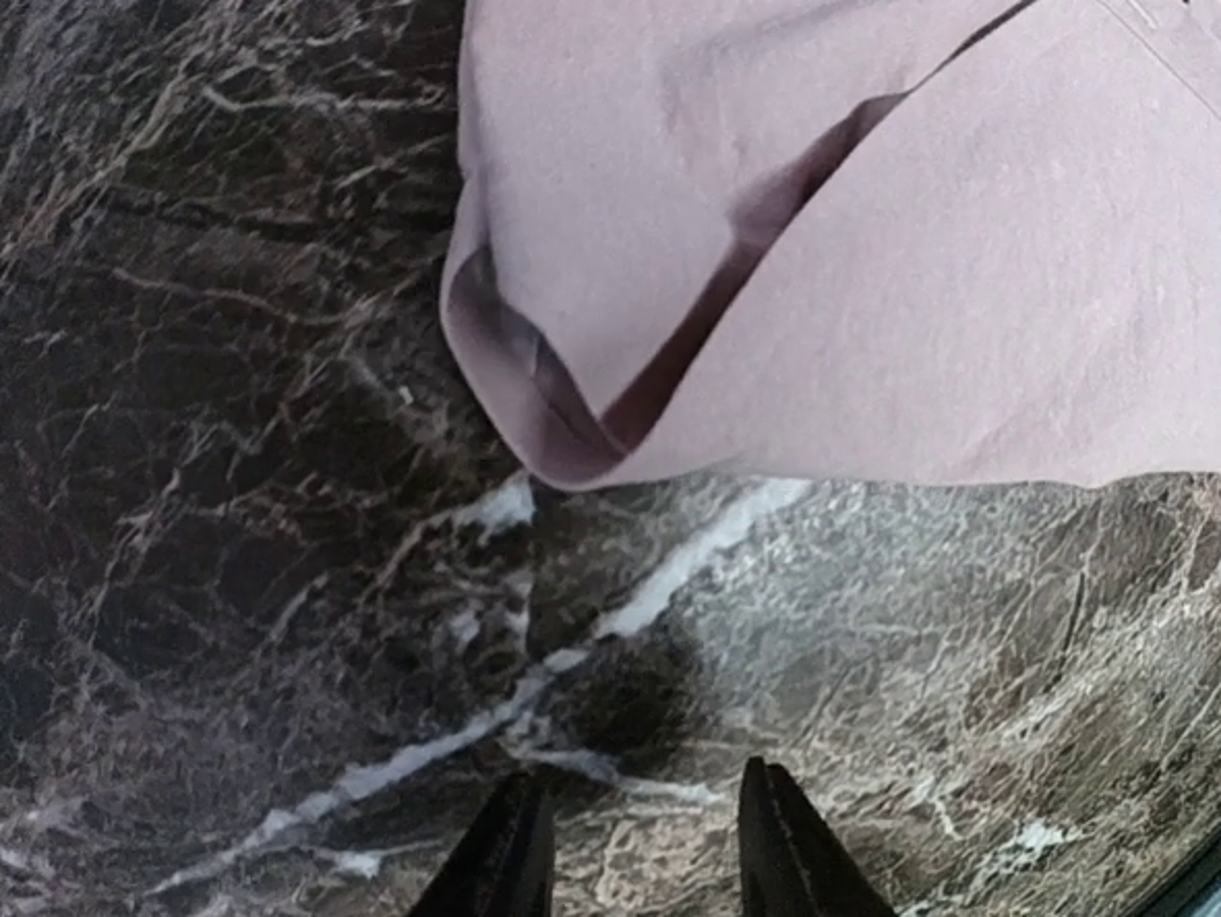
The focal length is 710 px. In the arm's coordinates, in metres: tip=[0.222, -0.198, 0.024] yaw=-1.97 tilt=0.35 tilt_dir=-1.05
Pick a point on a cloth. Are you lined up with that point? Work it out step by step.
Cloth: pixel (857, 201)
Where the gripper would land: (627, 748)
Error right in the image ≈ 0.034 m
Error up in the image ≈ 0.083 m
Image right, in the arm's axes = (cos(yaw), sin(yaw)) = (cos(-1.97), sin(-1.97)) = (-0.389, -0.921)
Image up, in the arm's axes = (-sin(yaw), cos(yaw)) = (0.921, -0.389)
Move = error right × image right + error up × image up = 0.034 × (-0.389, -0.921) + 0.083 × (0.921, -0.389) = (0.063, -0.064) m
Goal = tip + move = (0.222, -0.198) + (0.063, -0.064) = (0.285, -0.262) m
Distance to move = √(0.063² + (-0.064)²) = 0.090 m
Lined up (within 0.02 m)? 0.090 ≥ 0.02, so no
